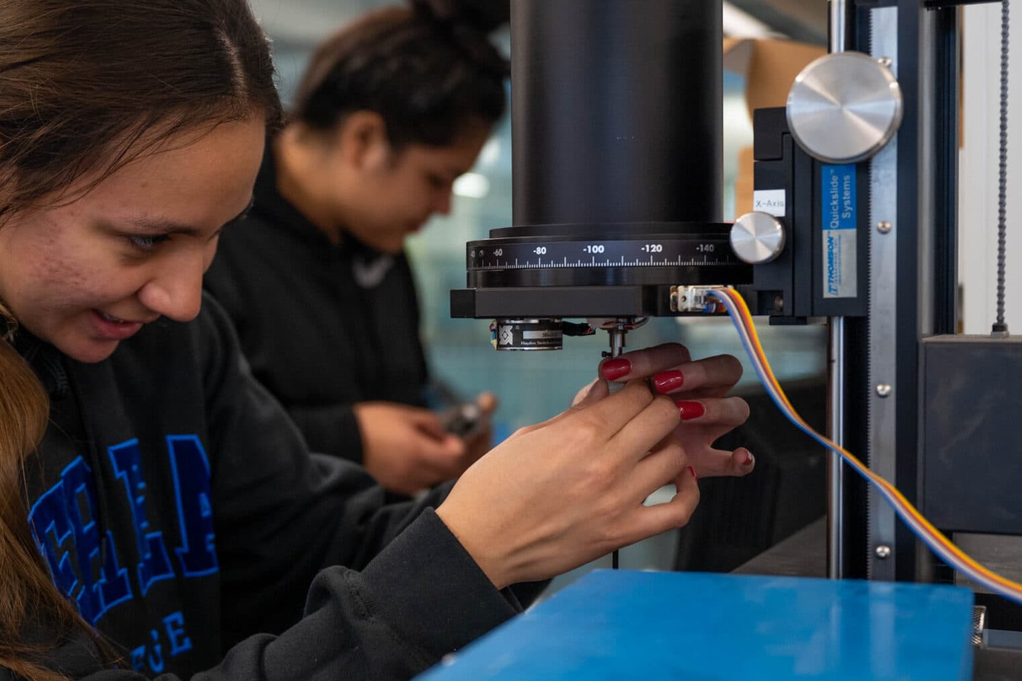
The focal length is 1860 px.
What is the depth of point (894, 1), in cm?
92.2
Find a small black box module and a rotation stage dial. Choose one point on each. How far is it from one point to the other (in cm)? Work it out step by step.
Small black box module: pixel (1003, 432), depth ≈ 87.3 cm
Rotation stage dial: pixel (601, 257), depth ≈ 92.8 cm
Gap across the image ≈ 20.0 cm
Depth gap = 92.8 - 87.3 = 5.5 cm
Straight-line distance = √(gap across the image² + depth gap²) = √(20.0² + 5.5²) = 20.7 cm
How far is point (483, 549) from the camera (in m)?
0.936
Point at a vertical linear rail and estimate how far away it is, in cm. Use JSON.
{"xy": [834, 370], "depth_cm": 93.1}
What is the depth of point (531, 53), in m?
0.968
